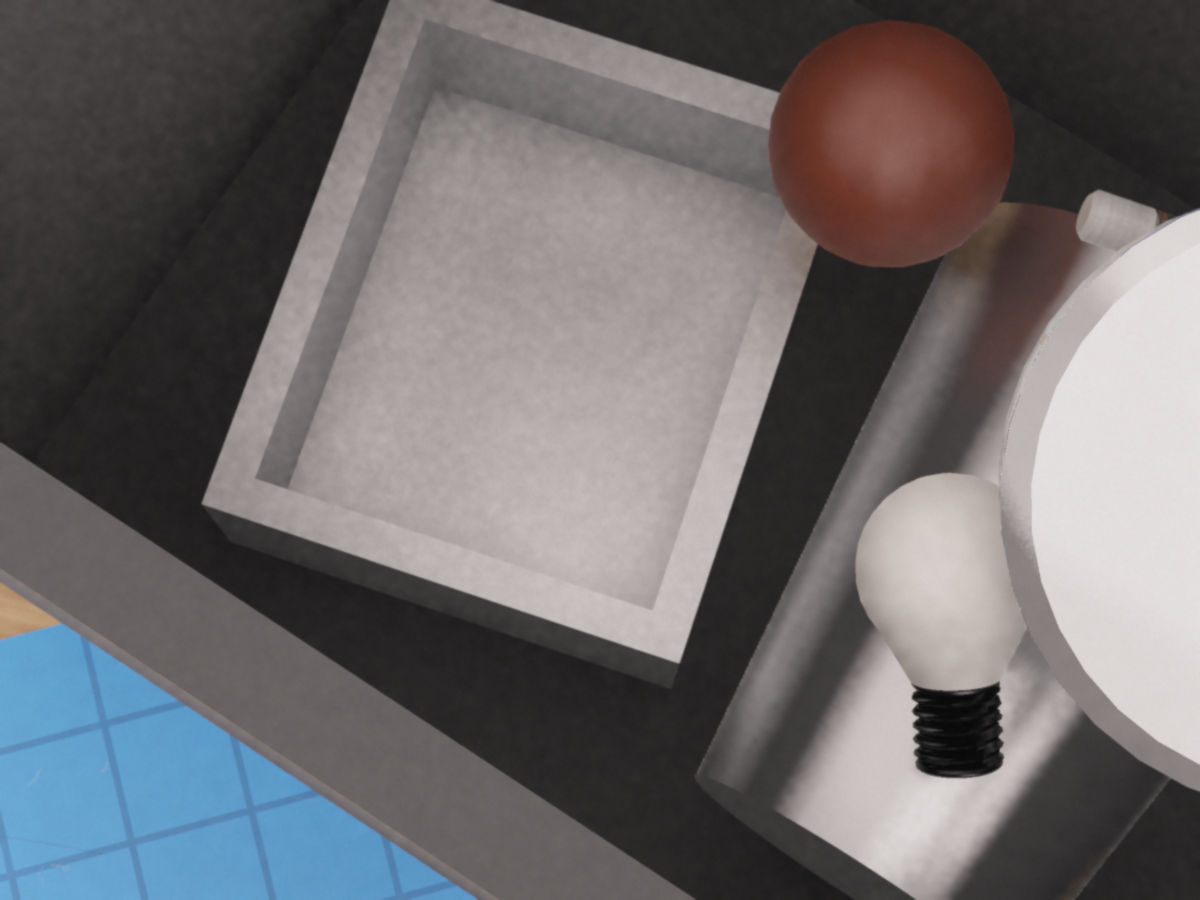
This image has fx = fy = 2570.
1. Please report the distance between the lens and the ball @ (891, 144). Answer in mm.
About 399 millimetres
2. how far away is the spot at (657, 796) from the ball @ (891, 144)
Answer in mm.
About 141 millimetres
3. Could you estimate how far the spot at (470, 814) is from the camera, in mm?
About 311 millimetres
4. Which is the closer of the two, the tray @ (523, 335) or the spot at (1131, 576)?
The spot at (1131, 576)
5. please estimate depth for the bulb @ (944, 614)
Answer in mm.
About 377 millimetres
